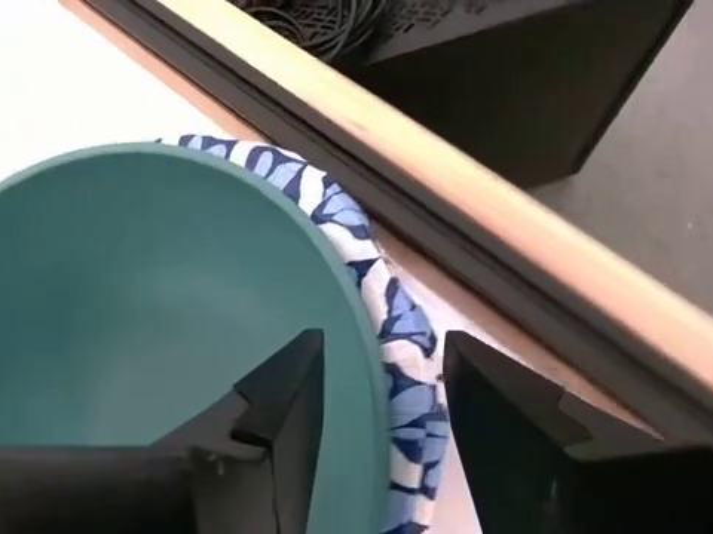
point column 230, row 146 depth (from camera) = 15.6 cm.
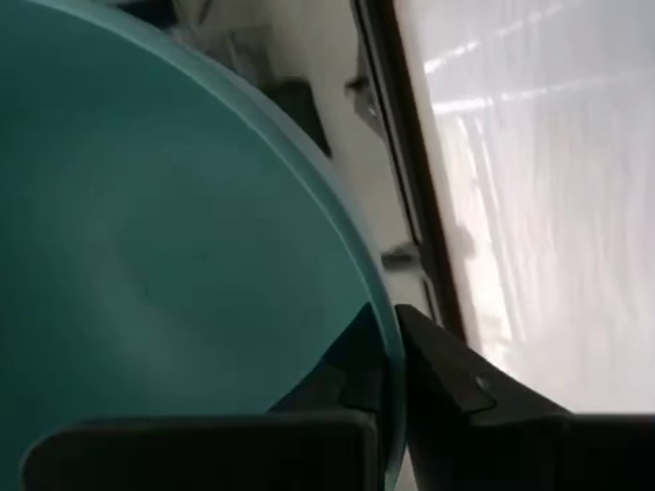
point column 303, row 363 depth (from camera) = 12.7 cm.
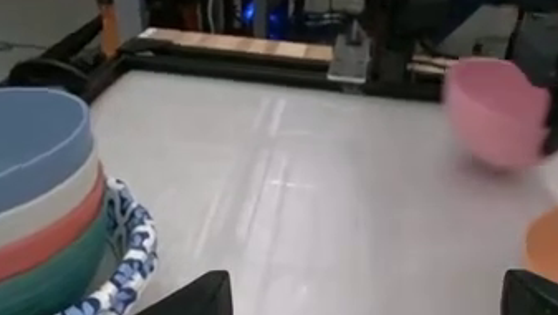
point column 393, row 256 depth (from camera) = 45.5 cm.
